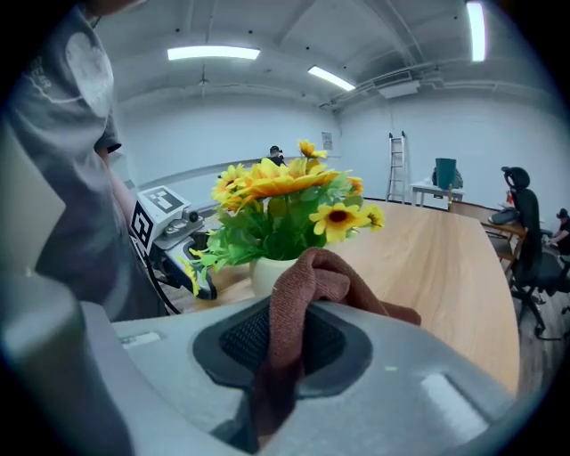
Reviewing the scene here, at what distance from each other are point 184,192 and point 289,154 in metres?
2.633

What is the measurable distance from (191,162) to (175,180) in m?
0.496

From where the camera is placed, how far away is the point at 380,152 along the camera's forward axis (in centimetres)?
310.7

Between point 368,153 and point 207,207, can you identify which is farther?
point 368,153

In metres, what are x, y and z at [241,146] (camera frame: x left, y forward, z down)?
(1.017, 2.638, -1.825)

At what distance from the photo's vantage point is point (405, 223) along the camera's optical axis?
1.170 ft

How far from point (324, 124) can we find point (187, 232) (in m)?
4.879

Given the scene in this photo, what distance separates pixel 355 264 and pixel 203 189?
307.6 centimetres

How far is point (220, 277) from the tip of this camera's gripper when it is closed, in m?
0.200

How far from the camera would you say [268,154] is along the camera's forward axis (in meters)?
2.989

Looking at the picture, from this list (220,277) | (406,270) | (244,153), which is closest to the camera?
(406,270)

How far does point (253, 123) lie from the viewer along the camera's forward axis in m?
2.597

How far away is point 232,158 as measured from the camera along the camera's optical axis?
8.566 feet

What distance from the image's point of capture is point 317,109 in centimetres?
326.5

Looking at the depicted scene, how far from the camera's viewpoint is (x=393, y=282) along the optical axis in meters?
0.173

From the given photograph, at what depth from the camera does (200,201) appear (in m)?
2.525

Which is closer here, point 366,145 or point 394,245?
point 394,245

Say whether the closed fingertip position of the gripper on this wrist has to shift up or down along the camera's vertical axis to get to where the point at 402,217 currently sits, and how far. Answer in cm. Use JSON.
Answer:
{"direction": "up", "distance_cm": 9.2}

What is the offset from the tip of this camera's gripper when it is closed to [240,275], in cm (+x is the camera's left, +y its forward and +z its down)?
(8.7, 14.4, 4.2)

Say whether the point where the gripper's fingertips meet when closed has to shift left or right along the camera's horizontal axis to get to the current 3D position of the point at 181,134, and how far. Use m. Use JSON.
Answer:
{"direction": "left", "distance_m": 2.127}

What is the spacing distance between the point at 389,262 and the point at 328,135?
474.4 cm

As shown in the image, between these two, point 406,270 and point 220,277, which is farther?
point 220,277

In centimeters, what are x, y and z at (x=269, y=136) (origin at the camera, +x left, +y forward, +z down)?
(43.7, 287.5, -222.6)

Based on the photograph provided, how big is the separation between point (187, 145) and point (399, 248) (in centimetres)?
337.6

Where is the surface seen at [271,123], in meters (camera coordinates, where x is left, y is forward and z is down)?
(0.398, 2.791, -2.579)

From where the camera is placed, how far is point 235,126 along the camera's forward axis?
243.5 centimetres

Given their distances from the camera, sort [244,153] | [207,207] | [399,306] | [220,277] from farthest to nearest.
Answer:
[244,153], [207,207], [220,277], [399,306]
